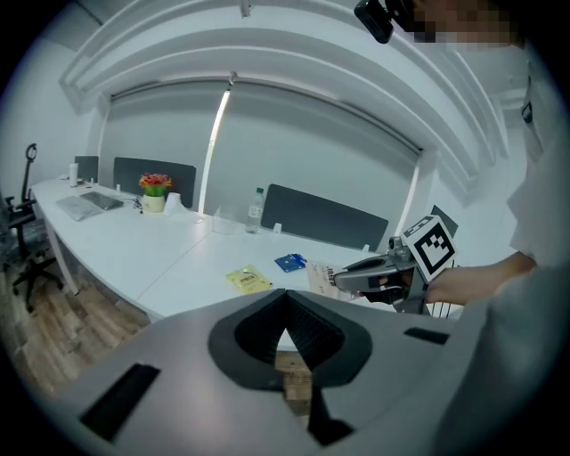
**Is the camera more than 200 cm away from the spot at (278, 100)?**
no

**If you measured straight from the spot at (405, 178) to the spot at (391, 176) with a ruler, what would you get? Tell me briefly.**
Approximately 18.9 cm.

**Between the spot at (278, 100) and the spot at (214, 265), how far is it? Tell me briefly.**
Close to 111.5 cm.

